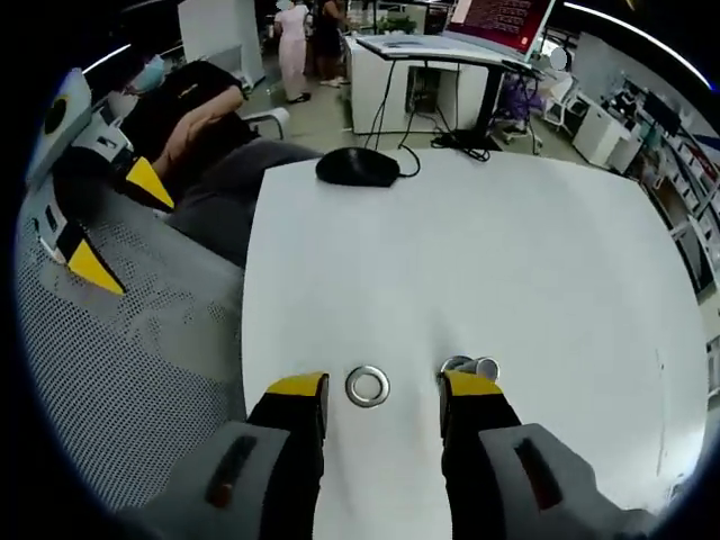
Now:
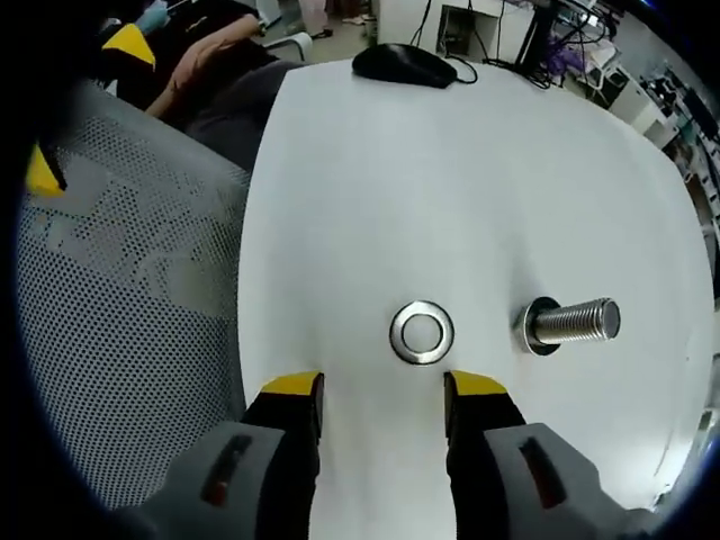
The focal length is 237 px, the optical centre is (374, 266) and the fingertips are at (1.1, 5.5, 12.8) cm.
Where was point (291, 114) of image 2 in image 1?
[273, 218]
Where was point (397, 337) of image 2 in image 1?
[350, 389]
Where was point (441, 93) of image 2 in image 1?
[386, 192]
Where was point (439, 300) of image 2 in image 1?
[378, 364]
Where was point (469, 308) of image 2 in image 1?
[401, 367]
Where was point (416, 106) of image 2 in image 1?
[365, 207]
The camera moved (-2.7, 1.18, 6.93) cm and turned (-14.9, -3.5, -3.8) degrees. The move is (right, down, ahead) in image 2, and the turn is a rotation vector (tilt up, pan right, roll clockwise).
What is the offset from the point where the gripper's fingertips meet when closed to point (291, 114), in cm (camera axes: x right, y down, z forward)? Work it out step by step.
In image 1: (273, 218)
Lens distortion: too large to triangulate
Depth by eye ≈ 18.6 cm
Right of the camera ≈ -8.1 cm
Down from the camera ≈ -14.8 cm
Offset = (right, down, depth) − fingertips = (-8.1, -14.8, 18.6) − (1.1, 5.5, 12.8) = (-9.2, -20.3, 5.8) cm
Between the fingers? no
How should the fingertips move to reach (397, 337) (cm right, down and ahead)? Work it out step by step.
In image 1: (350, 389)
Lens distortion: too large to triangulate
Depth by eye ≈ 13.2 cm
Right of the camera = (x − centre x) × depth / focal length = (397 − 374) × 13.2 / 237 = 1.3 cm
Down from the camera = (y − centre y) × depth / focal length = (337 − 266) × 13.2 / 237 = 4.0 cm
Offset = (right, down, depth) − fingertips = (1.3, 4.0, 13.2) − (1.1, 5.5, 12.8) = (0.2, -1.5, 0.4) cm
Between the fingers? maybe
